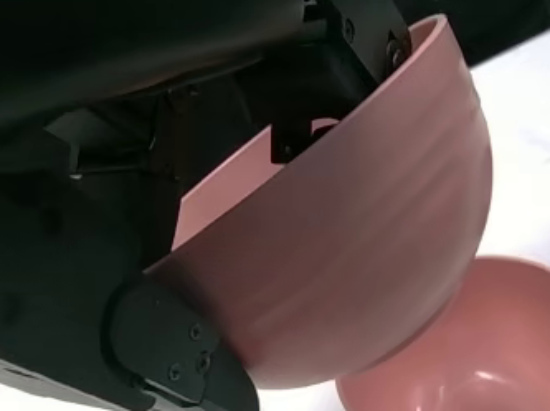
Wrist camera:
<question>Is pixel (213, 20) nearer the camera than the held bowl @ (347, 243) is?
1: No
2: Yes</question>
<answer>2</answer>
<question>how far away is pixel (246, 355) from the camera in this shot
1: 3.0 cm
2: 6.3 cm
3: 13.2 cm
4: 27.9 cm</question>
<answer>3</answer>
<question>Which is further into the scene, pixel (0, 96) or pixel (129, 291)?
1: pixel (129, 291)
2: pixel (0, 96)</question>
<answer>1</answer>
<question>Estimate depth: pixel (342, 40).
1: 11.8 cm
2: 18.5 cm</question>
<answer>1</answer>
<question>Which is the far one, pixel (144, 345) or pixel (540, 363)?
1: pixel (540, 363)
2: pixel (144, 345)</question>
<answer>1</answer>
